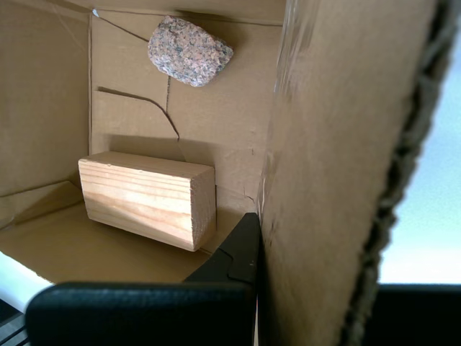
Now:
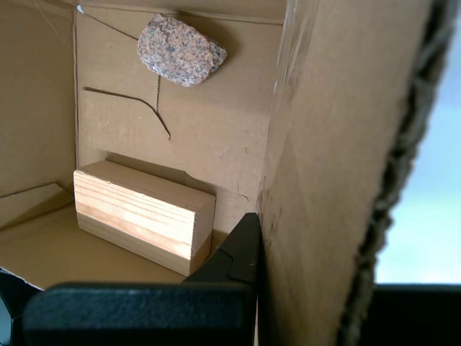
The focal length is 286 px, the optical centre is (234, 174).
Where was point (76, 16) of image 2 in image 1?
[92, 19]
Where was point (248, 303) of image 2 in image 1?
on the gripper
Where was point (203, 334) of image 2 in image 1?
on the gripper
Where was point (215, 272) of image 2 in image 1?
on the gripper
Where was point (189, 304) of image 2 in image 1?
on the gripper
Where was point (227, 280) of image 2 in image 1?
on the gripper
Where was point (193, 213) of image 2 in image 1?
moved
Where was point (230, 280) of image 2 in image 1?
on the gripper
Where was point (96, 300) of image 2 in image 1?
on the gripper
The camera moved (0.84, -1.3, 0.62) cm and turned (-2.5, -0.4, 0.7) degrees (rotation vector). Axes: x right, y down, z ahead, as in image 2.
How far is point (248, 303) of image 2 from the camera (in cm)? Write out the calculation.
Same point in image 1: it moves with the camera, so can't triangulate
Depth by eye ≈ 3.7 cm
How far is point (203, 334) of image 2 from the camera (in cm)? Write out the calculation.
Same point in image 1: it moves with the camera, so can't triangulate
Depth by eye ≈ 3.7 cm
